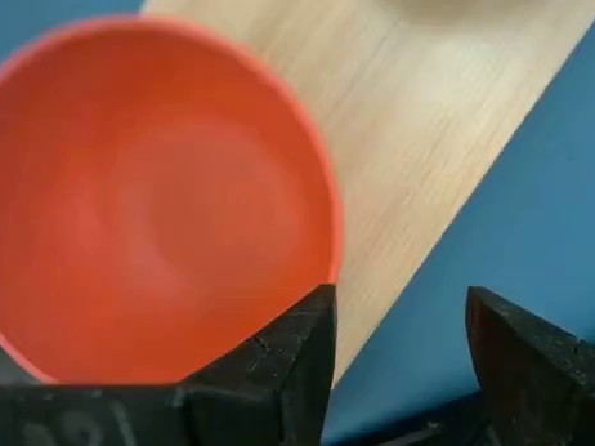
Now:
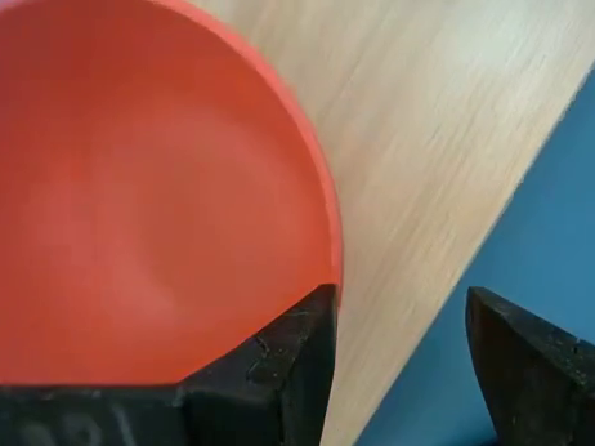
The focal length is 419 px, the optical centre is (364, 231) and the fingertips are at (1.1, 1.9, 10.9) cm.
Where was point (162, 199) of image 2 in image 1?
[173, 191]
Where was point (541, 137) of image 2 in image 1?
[486, 166]
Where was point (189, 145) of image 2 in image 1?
[203, 148]
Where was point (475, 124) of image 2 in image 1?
[436, 151]
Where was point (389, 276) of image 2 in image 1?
[361, 265]
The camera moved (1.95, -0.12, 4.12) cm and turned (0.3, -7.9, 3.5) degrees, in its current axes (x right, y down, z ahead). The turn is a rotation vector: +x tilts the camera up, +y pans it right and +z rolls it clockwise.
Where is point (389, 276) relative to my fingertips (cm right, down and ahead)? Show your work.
Same point in image 1: (361, 265)
Lens distortion: small
Corrected for the turn = (361, 265) rotated by (-0.3, 7.9, -3.5) degrees = (421, 266)
Shift in x = 421 − 389 = 32 px
Pixels from centre = 421 − 364 = 57 px
Depth = (focal length × move right − pixels from centre × move ahead) / shift = (419 × 1.95 − 57 × 4.12) / 32 = (817.05 − 234.84) / 32 = 582.21 / 32 = 18.2 cm
Right of the camera = (x − centre x) × depth / focal length = (389 − 364) × 18.2 / 419 = 1.1 cm
Down from the camera = (y − centre y) × depth / focal length = (276 − 231) × 18.2 / 419 = 2.0 cm
From the fingertips = (right, down, depth) − fingertips = (1.1, 2.0, 18.2) − (1.1, 1.9, 10.9) = (0.0, 0.1, 7.3) cm
Between the fingers? no
